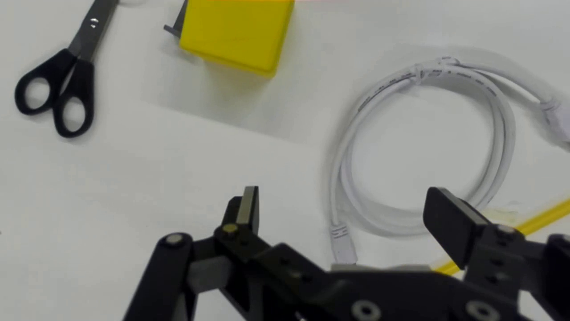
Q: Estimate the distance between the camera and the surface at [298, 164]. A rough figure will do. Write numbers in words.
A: two hundred eighteen millimetres
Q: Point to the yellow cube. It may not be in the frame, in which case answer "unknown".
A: [235, 33]
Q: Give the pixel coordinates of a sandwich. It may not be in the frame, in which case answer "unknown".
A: unknown
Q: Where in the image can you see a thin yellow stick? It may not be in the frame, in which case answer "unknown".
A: [548, 218]
